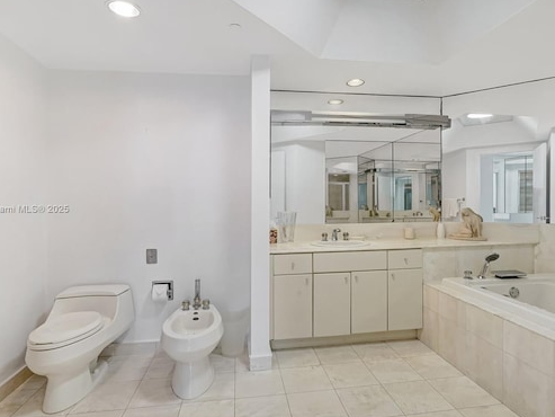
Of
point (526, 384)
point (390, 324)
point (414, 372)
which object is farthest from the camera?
point (390, 324)

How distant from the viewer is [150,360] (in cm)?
249

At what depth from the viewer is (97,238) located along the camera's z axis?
2.56 meters

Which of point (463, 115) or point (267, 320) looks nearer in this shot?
point (267, 320)

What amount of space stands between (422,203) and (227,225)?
195 centimetres

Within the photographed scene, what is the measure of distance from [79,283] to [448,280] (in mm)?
2971

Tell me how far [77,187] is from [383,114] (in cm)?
277

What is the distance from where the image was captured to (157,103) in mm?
2606

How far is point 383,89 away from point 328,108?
53 cm

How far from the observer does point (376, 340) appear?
2.75m

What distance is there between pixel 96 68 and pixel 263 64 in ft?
4.38

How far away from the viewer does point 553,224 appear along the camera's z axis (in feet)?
8.94

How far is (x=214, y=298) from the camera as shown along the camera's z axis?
2.66 metres

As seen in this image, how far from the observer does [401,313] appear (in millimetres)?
2673

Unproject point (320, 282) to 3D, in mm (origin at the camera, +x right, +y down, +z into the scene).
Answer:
(347, 596, 2556)

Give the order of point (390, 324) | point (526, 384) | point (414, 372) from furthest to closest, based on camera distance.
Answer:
point (390, 324) → point (414, 372) → point (526, 384)

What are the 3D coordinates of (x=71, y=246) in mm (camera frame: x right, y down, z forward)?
(-1617, 298, 2544)

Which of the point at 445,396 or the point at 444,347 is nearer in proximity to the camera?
the point at 445,396

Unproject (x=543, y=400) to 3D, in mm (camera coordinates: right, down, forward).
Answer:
(1381, 998, 1620)

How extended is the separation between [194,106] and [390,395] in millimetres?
2523

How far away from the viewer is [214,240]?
2660 mm

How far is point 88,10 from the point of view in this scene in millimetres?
1786

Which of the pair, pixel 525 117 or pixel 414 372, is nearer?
pixel 414 372
